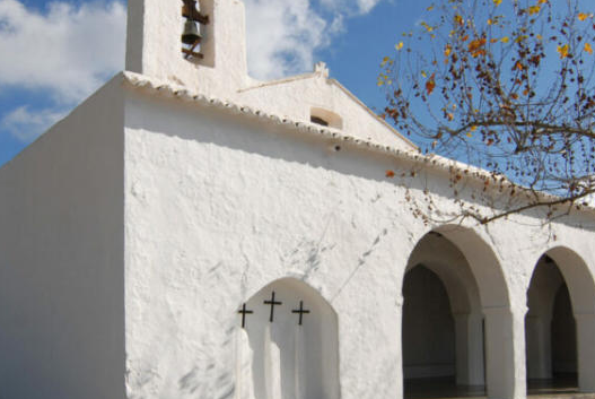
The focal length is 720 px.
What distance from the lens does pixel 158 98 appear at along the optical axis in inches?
268

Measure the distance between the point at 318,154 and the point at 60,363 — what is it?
11.8 feet

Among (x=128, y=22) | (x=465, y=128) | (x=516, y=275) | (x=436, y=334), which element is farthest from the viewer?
(x=436, y=334)

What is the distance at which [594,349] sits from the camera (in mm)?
11760

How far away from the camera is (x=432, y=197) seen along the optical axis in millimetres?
9320

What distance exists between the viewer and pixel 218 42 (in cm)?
899

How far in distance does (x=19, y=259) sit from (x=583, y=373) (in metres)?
8.96

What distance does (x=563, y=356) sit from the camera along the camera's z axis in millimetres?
16910

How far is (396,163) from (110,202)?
378 cm

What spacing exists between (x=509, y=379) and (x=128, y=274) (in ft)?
20.0

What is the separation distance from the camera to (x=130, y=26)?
8456 millimetres

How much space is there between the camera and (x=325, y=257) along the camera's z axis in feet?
26.1

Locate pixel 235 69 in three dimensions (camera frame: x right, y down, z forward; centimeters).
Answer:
(-79, -166, 913)

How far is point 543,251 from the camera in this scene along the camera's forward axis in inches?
431

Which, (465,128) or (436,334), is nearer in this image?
(465,128)

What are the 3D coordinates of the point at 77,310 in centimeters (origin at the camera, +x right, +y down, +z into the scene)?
(-221, 111, 721)

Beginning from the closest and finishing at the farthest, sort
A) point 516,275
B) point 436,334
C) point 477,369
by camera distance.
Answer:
1. point 516,275
2. point 477,369
3. point 436,334

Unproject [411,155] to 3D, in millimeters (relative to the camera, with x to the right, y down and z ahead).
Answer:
(1417, -549, 8926)

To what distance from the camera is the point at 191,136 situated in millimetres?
7033

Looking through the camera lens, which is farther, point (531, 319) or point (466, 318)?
point (531, 319)

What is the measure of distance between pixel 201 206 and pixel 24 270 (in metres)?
3.07

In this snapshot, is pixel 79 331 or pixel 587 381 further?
pixel 587 381

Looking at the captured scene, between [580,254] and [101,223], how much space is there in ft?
26.5
